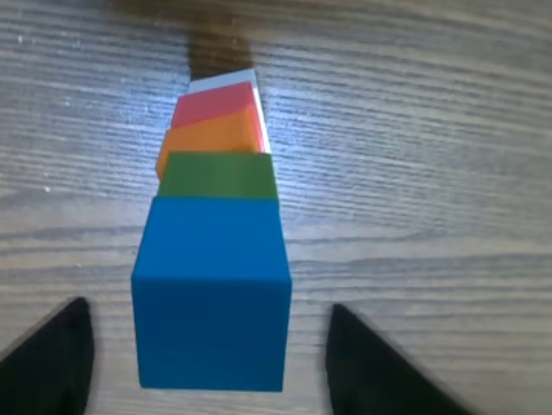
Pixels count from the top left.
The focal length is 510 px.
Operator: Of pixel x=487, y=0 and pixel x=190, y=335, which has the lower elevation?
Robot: Pixel x=487, y=0
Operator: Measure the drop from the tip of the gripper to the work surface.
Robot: 11.6 centimetres
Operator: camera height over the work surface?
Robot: 19.3 centimetres
